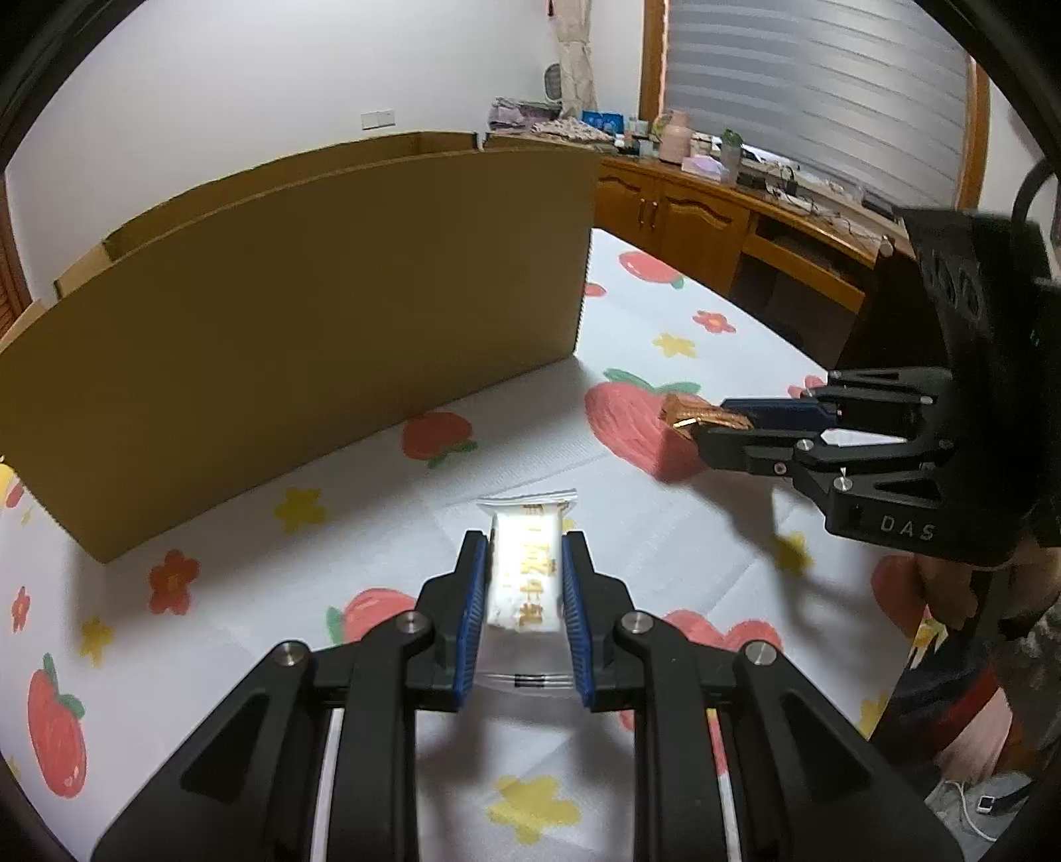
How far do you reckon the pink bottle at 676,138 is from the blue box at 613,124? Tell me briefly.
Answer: Around 43.1 centimeters, point to point.
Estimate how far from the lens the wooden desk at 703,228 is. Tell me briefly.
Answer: 112.8 centimeters or so.
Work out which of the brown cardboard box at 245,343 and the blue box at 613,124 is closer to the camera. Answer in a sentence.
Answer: The brown cardboard box is closer.
